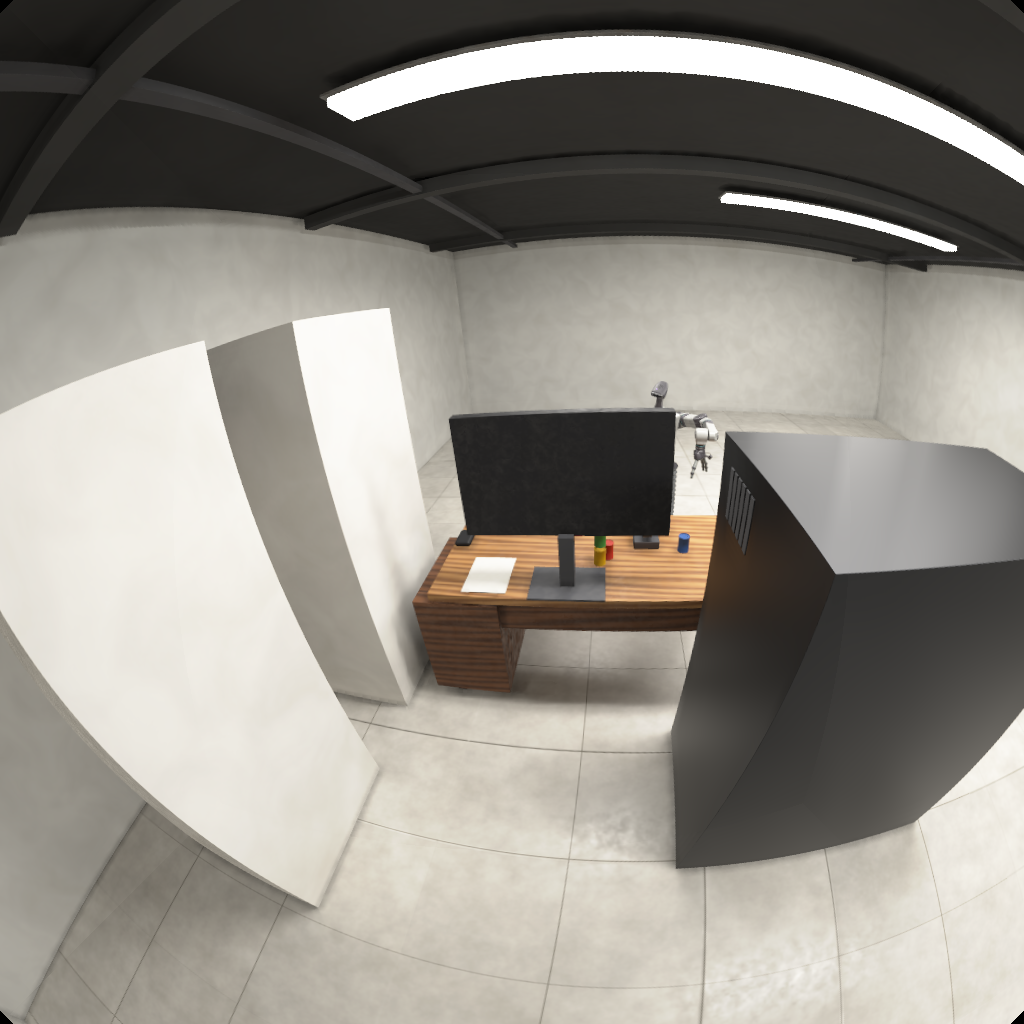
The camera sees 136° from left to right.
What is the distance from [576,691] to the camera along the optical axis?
2319mm

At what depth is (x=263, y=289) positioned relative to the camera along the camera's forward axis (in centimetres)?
267.9

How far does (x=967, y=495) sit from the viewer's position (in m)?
0.707

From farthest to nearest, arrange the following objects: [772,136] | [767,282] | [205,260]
[767,282] → [205,260] → [772,136]

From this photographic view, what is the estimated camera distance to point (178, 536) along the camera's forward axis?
36.74 inches

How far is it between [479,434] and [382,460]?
64.2cm

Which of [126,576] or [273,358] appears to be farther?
[273,358]

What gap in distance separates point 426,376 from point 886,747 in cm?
629.3

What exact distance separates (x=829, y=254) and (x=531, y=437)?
8075 millimetres

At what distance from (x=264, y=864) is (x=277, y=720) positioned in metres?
0.591

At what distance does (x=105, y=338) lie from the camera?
145.8 cm

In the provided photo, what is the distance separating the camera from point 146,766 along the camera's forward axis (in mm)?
699

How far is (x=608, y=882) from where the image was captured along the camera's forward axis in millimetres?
1303

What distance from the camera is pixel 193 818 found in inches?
31.20

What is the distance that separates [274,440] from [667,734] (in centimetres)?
236.9

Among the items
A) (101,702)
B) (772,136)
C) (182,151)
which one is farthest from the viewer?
(772,136)

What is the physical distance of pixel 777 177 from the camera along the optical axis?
81.82 inches

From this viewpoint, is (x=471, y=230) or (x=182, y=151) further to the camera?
(x=471, y=230)

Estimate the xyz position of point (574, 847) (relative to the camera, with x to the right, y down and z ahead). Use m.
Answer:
(0.275, 1.474, 1.481)

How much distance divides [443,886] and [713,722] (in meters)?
1.330

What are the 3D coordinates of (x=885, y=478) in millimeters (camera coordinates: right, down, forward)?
(1002, -90, 849)

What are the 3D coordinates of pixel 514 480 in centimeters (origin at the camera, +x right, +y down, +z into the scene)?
(1.1, -13.4, 182.7)
